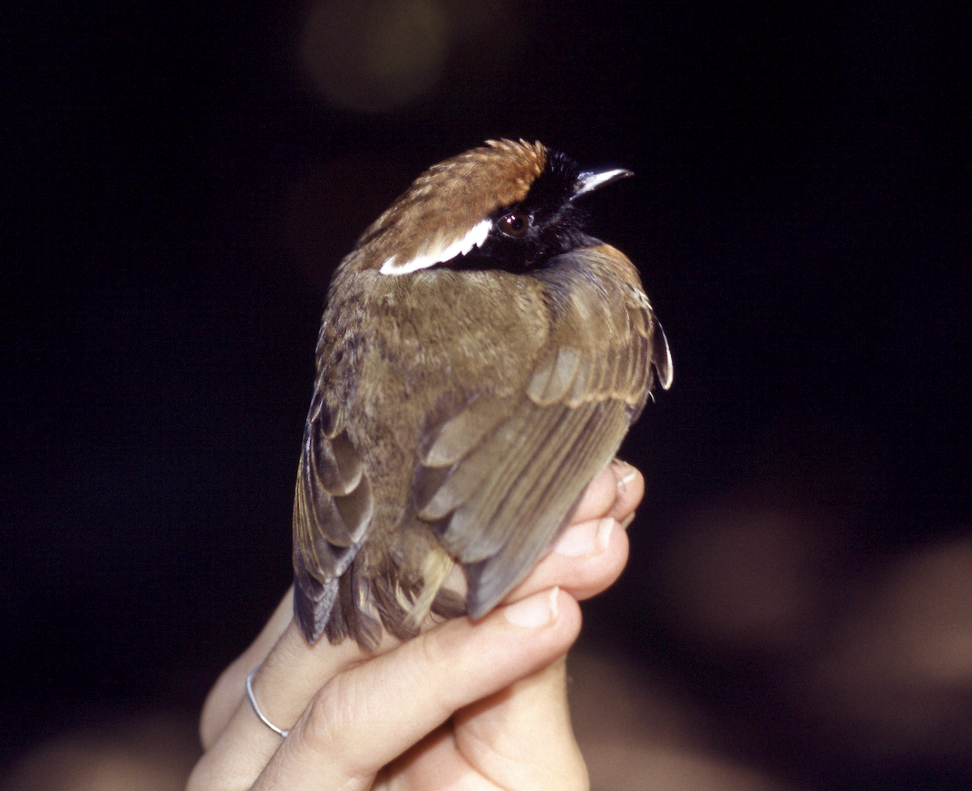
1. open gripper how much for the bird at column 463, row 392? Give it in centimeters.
Approximately 5.4 cm.
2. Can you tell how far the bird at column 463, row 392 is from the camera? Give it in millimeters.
It's 159 mm away.
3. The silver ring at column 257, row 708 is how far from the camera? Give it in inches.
Roughly 7.4 in.
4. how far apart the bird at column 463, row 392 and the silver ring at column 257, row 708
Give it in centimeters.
7.9 cm
